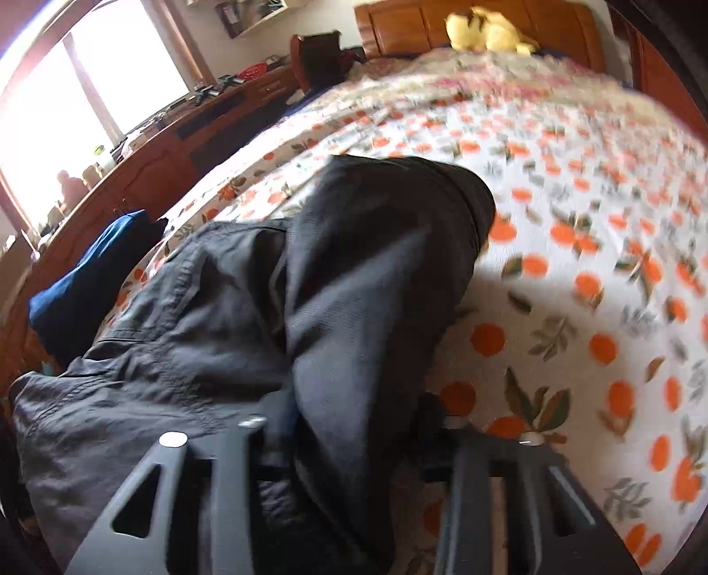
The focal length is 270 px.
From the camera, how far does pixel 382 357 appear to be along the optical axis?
0.082m

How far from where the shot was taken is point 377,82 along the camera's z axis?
2.245 ft

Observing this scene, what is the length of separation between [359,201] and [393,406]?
0.070 m

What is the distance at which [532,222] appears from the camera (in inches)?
5.97

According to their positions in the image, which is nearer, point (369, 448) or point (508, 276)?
point (369, 448)

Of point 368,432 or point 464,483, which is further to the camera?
point 368,432

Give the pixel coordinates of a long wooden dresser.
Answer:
(186,137)

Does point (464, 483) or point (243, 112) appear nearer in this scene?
point (464, 483)

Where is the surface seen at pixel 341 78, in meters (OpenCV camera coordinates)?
(-0.054, -1.074, 0.976)

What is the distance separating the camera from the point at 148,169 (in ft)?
2.484

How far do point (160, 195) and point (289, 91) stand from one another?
989 millimetres

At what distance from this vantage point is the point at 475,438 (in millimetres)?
67

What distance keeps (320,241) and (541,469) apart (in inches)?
3.91

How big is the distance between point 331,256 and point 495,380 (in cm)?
9.0

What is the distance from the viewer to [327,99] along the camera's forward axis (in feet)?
2.183

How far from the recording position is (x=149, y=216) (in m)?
0.823

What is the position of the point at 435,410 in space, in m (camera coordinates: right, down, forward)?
(0.028, 0.036, 0.083)

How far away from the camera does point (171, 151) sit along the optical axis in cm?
82.1
